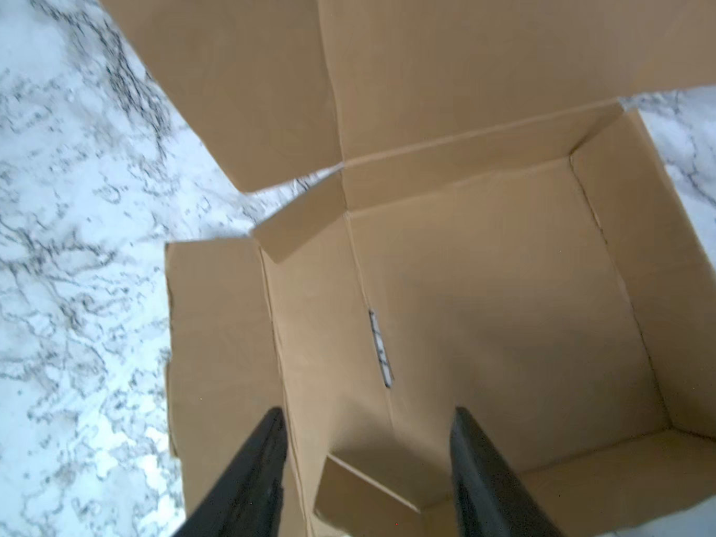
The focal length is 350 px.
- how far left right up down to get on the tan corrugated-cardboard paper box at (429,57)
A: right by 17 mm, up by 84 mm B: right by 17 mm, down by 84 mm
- A: right by 17 mm, up by 84 mm
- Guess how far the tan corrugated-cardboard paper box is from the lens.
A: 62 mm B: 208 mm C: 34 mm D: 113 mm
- D: 113 mm
